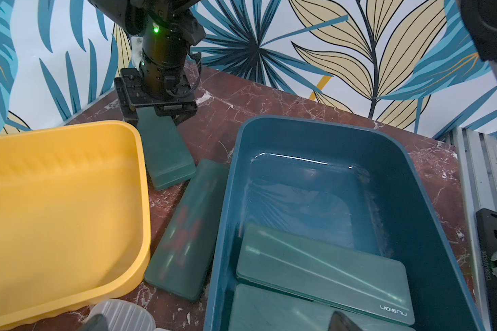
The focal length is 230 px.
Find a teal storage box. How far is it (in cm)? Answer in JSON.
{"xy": [322, 271], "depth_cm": 27.3}
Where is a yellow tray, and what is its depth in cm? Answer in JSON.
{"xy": [22, 214], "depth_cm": 33.4}
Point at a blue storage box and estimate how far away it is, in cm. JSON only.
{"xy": [324, 181], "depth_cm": 38.7}
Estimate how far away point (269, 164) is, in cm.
40.4
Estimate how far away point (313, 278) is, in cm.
26.8
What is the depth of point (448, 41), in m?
0.41
